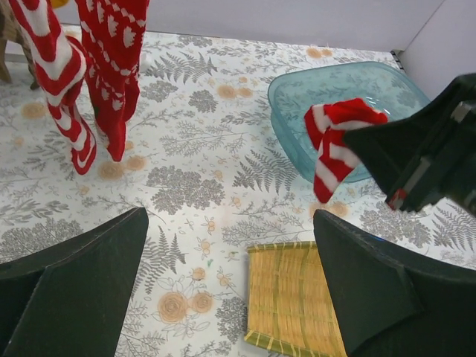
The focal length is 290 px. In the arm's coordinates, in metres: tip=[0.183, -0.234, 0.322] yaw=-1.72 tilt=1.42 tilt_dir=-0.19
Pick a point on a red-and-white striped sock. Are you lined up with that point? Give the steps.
Red-and-white striped sock: at (328, 122)
Spot straight below the gripper: (178, 303)
Offset right in the picture ≈ 0.109 m
Offset up in the picture ≈ 0.133 m
Picture right, in the arm's axes = (cos(yaw), sin(yaw)) = (cos(-1.72), sin(-1.72)) = (-0.149, -0.989)
Picture up, in the arm's axes = (-sin(yaw), cos(yaw)) = (0.989, -0.149)
Move = offset right · picture right + offset up · picture up = 0.109 · (-0.149, -0.989) + 0.133 · (0.989, -0.149) = (0.115, -0.128) m
Goal = tip + move = (0.183, -0.234) + (0.115, -0.128) = (0.298, -0.362) m
Distance to move = √(0.115² + (-0.128)²) = 0.172 m
Lined up (within 0.02 m)? 0.172 ≥ 0.02, so no
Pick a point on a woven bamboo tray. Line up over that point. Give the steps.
Woven bamboo tray: at (291, 315)
Spot straight below the gripper: (178, 303)
Offset right in the picture ≈ 0.158 m
Offset up in the picture ≈ -0.014 m
Picture right, in the arm's axes = (cos(yaw), sin(yaw)) = (cos(-1.72), sin(-1.72)) = (-0.149, -0.989)
Picture up, in the arm's axes = (-sin(yaw), cos(yaw)) = (0.989, -0.149)
Move = offset right · picture right + offset up · picture up = 0.158 · (-0.149, -0.989) + (-0.014) · (0.989, -0.149) = (-0.037, -0.154) m
Goal = tip + move = (0.183, -0.234) + (-0.037, -0.154) = (0.146, -0.388) m
Distance to move = √((-0.037)² + (-0.154)²) = 0.158 m
Lined up already (within 0.02 m)? 0.158 ≥ 0.02, so no
